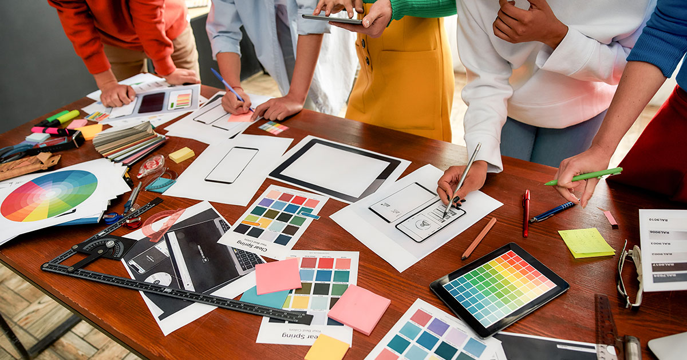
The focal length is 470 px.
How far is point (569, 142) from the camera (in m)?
0.986
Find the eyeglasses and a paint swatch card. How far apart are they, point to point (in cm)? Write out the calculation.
Eyeglasses: at (638, 266), depth ≈ 64.8 cm
Paint swatch card: at (274, 222), depth ≈ 79.4 cm
Gap across the image ≈ 52.7 cm
Depth gap = 79.4 - 64.8 = 14.6 cm
Straight-line distance = sqrt(gap across the image^2 + depth gap^2) = sqrt(52.7^2 + 14.6^2) = 54.7 cm
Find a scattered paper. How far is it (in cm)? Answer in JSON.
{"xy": [387, 222], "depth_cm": 77.8}
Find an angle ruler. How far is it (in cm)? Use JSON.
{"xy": [121, 249], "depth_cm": 75.6}
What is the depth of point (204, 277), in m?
0.700
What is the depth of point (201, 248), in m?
0.750
